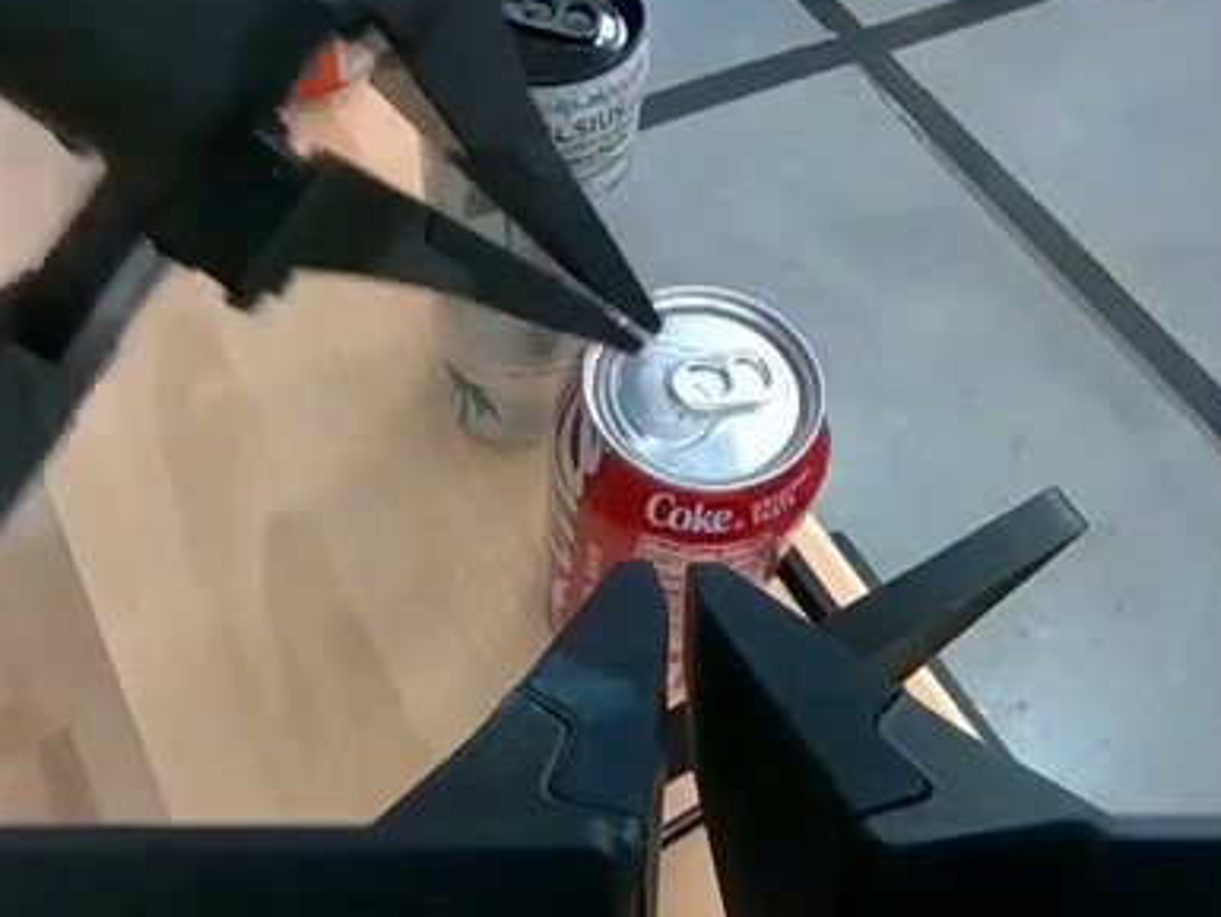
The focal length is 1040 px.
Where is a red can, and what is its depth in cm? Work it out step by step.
Location: (689, 420)
Edges: (559, 407), (785, 542)
Apparent size = √((785 − 559)² + (542 − 407)²) = 263 px
Physical size ≈ 5.9 cm
Distance = focal length × physical size / apparent size = 1040 × 5.9 / 263 = 23.3 cm
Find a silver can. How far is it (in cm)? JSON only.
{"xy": [572, 1], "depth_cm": 24.2}
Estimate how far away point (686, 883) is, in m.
0.327
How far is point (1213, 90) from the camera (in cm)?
182.6
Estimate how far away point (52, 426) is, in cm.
15.3
